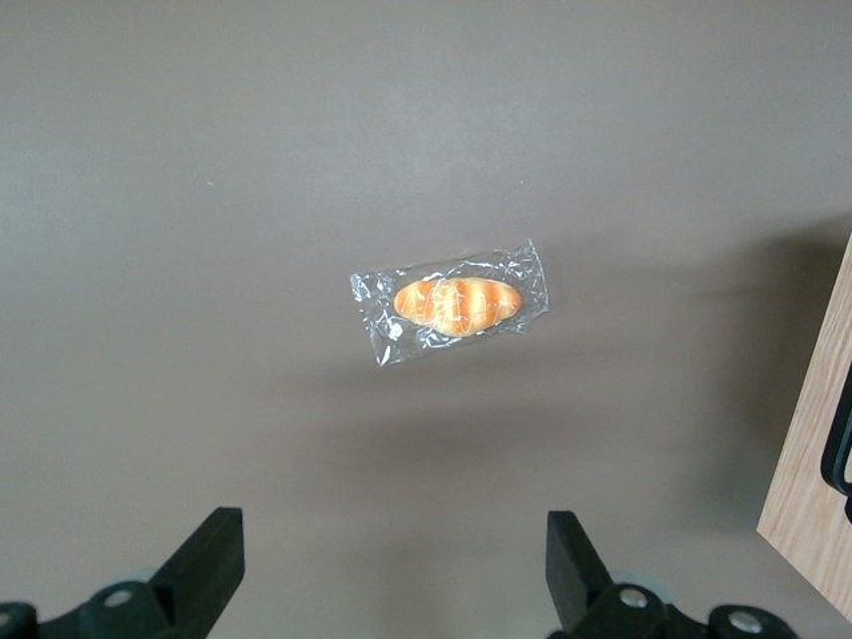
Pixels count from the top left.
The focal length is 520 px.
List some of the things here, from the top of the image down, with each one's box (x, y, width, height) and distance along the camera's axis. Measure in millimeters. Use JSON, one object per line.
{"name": "plastic wrapped bread", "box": [351, 241, 197, 125], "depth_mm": 559}
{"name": "wooden box", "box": [757, 241, 95, 379], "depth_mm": 404}

